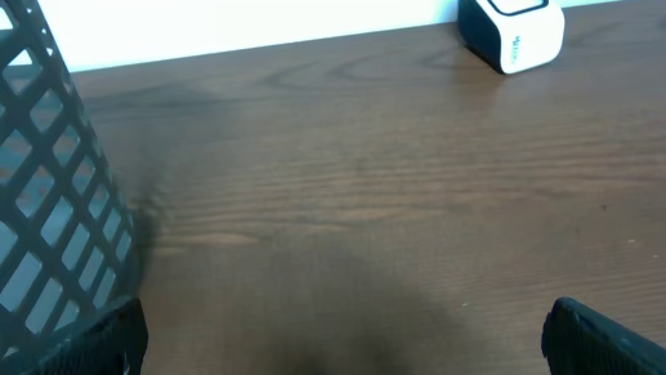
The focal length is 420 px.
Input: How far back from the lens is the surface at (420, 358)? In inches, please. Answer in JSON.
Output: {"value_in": 10.7}
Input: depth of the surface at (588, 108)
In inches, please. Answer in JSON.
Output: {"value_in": 16.8}
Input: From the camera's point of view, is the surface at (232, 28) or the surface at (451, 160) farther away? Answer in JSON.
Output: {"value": "surface at (232, 28)"}
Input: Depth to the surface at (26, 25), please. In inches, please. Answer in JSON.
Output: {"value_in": 7.9}
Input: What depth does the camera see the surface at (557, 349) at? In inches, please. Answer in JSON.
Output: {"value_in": 3.5}
